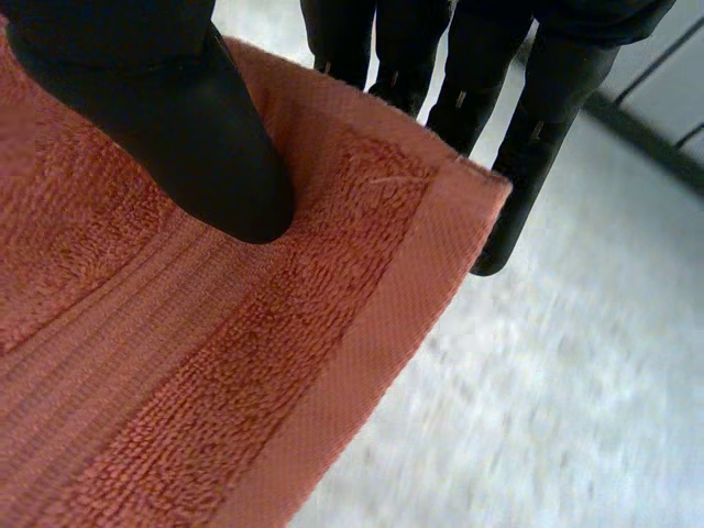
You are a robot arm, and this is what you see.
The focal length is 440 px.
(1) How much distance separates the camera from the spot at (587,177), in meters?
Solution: ~1.079 m.
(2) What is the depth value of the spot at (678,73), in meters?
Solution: ~1.141 m.
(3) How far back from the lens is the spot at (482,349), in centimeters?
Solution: ~66.7 cm.
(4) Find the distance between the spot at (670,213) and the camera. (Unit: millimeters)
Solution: ~1126 mm.
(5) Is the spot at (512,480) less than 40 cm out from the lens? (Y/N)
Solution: N.
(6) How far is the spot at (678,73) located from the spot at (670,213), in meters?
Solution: ~0.378 m.
